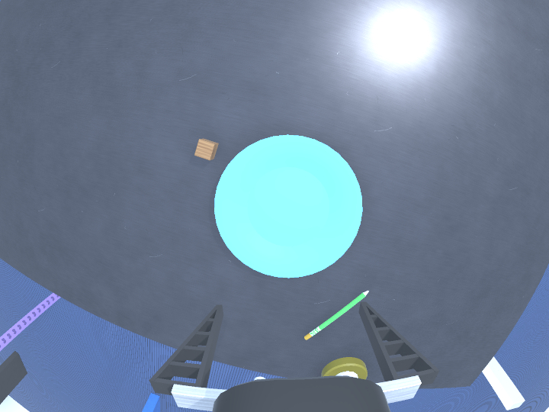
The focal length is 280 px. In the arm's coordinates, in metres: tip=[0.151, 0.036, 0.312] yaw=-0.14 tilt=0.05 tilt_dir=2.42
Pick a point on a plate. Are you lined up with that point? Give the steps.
Plate: at (288, 206)
Spot straight below the gripper: (290, 215)
Error right in the image ~ -0.003 m
Error up in the image ~ 0.013 m
Image right, in the arm's axes = (cos(yaw), sin(yaw)) = (cos(-0.14), sin(-0.14)) = (0.990, -0.140)
Image up, in the arm's axes = (-sin(yaw), cos(yaw)) = (0.140, 0.990)
Move = error right * image right + error up * image up = -0.003 * (0.990, -0.140) + 0.013 * (0.140, 0.990) = (-0.001, 0.013) m
Target = tip + move = (0.151, 0.036) + (-0.001, 0.013) = (0.150, 0.049) m
Distance to move = sqrt((-0.001)**2 + 0.013**2) = 0.013 m
Lined up (within 0.02 m)? 0.013 < 0.02, so yes
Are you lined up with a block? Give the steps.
Block: at (206, 149)
Spot straight below the gripper: (290, 215)
Error right in the image ~ -0.108 m
Error up in the image ~ 0.094 m
Image right, in the arm's axes = (cos(yaw), sin(yaw)) = (cos(-0.14), sin(-0.14)) = (0.990, -0.140)
Image up, in the arm's axes = (-sin(yaw), cos(yaw)) = (0.140, 0.990)
Move = error right * image right + error up * image up = -0.108 * (0.990, -0.140) + 0.094 * (0.140, 0.990) = (-0.094, 0.108) m
Target = tip + move = (0.151, 0.036) + (-0.094, 0.108) = (0.057, 0.144) m
Distance to move = sqrt((-0.094)**2 + 0.108**2) = 0.143 m
Lined up (within 0.02 m)? 0.143 >= 0.02, so no
